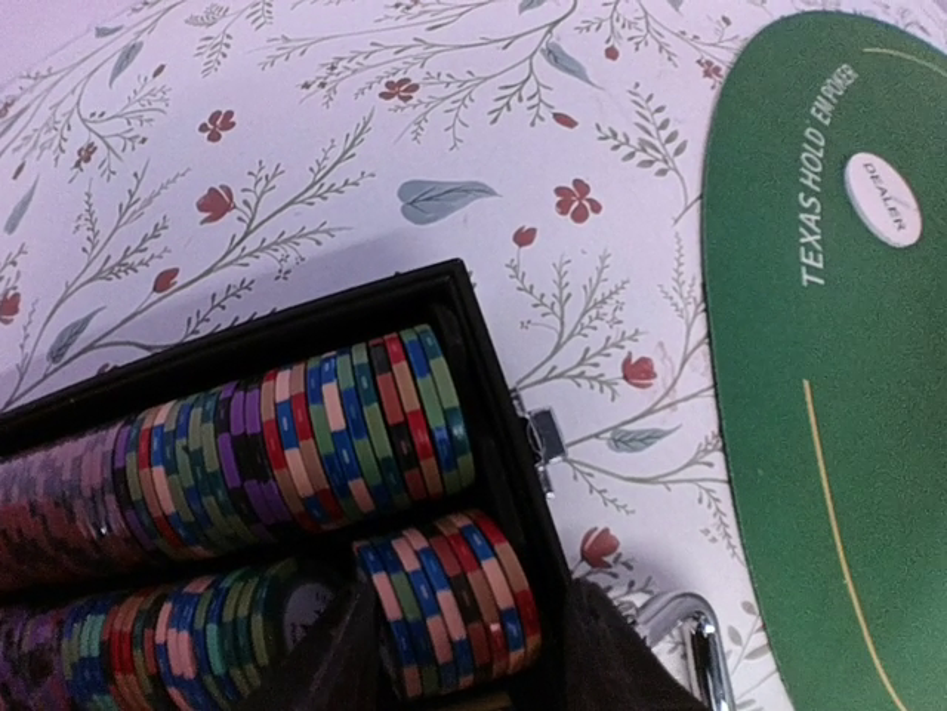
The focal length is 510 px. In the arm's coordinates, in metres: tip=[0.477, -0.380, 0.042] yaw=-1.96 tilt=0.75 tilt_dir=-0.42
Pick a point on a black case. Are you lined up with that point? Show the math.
Black case: at (432, 295)
Spot straight below the gripper: (471, 604)
Offset right in the picture ~ -0.009 m
Offset up in the picture ~ 0.069 m
Picture right, in the arm's axes = (cos(yaw), sin(yaw)) = (cos(-1.96), sin(-1.96)) = (-0.379, -0.925)
Picture up, in the arm's axes = (-sin(yaw), cos(yaw)) = (0.925, -0.379)
Move = offset right * picture right + offset up * picture up = -0.009 * (-0.379, -0.925) + 0.069 * (0.925, -0.379) = (0.067, -0.018) m
New position = tip + move = (0.477, -0.380) + (0.067, -0.018) = (0.544, -0.398) m
Distance to move = sqrt(0.067**2 + (-0.018)**2) = 0.069 m
Lined up (within 0.02 m)? 0.069 >= 0.02, so no
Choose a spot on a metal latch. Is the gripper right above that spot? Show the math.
Metal latch: at (540, 425)
Spot straight below the gripper: (471, 604)
Offset right in the picture ~ 0.016 m
Offset up in the picture ~ 0.038 m
Picture right, in the arm's axes = (cos(yaw), sin(yaw)) = (cos(-1.96), sin(-1.96)) = (-0.379, -0.925)
Picture up, in the arm's axes = (-sin(yaw), cos(yaw)) = (0.925, -0.379)
Move = offset right * picture right + offset up * picture up = 0.016 * (-0.379, -0.925) + 0.038 * (0.925, -0.379) = (0.029, -0.029) m
New position = tip + move = (0.477, -0.380) + (0.029, -0.029) = (0.506, -0.409) m
Distance to move = sqrt(0.029**2 + (-0.029)**2) = 0.041 m
Lined up (within 0.02 m)? 0.041 >= 0.02, so no
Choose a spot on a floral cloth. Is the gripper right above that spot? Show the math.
Floral cloth: at (218, 163)
Spot straight below the gripper: (471, 604)
Offset right in the picture ~ -0.093 m
Offset up in the picture ~ 0.138 m
Picture right, in the arm's axes = (cos(yaw), sin(yaw)) = (cos(-1.96), sin(-1.96)) = (-0.379, -0.925)
Picture up, in the arm's axes = (-sin(yaw), cos(yaw)) = (0.925, -0.379)
Move = offset right * picture right + offset up * picture up = -0.093 * (-0.379, -0.925) + 0.138 * (0.925, -0.379) = (0.163, 0.034) m
New position = tip + move = (0.477, -0.380) + (0.163, 0.034) = (0.640, -0.346) m
Distance to move = sqrt(0.163**2 + 0.034**2) = 0.167 m
Lined up (within 0.02 m)? 0.167 >= 0.02, so no
